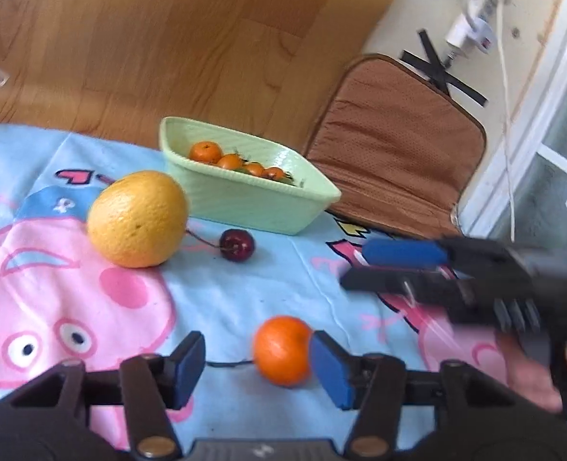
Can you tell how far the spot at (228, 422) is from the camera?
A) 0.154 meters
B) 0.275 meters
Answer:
A
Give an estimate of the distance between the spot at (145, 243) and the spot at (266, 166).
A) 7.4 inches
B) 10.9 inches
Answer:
B
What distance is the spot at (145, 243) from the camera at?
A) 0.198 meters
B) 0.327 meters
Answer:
A
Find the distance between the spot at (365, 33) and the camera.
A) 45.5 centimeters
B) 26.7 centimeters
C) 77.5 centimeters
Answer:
A
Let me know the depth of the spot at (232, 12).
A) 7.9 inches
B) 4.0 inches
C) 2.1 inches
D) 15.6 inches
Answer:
D
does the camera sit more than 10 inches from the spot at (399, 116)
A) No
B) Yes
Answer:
B
